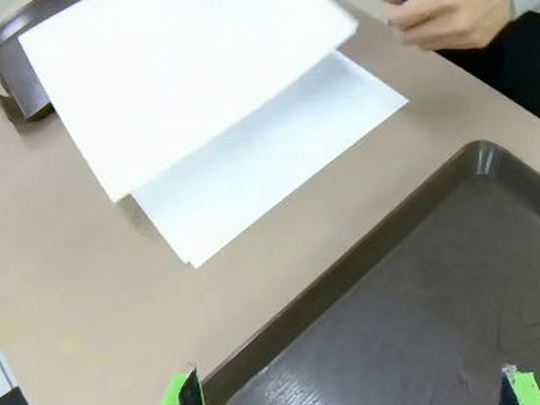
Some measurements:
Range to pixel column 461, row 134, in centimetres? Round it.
55 cm from the camera.
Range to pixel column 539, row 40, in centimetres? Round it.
69 cm from the camera.
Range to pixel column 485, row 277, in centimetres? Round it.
45 cm from the camera.
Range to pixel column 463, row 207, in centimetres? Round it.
49 cm from the camera.
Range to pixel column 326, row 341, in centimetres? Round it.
45 cm from the camera.
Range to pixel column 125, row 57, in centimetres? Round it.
54 cm from the camera.
